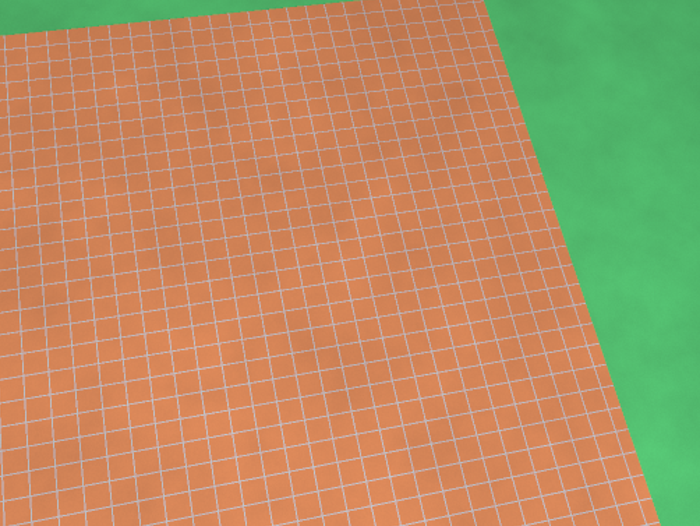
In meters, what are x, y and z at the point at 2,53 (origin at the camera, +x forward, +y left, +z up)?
(0.500, 0.203, 0.122)

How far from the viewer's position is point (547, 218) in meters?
0.475

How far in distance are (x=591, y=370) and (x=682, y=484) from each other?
7.2 centimetres

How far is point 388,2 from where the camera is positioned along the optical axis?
53.8cm

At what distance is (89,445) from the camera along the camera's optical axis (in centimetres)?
40.2

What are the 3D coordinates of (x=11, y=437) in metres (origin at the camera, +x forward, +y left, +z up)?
(0.402, 0.162, -0.084)

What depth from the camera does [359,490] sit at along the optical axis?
0.401 metres

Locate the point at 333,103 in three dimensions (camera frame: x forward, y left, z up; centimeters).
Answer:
(50.1, 0.9, 9.4)

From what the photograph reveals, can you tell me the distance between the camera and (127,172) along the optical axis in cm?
47.1

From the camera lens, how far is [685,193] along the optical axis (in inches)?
19.27

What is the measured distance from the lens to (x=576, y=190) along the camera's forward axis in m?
0.485

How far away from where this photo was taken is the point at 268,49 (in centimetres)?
51.5

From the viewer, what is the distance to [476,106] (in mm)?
507
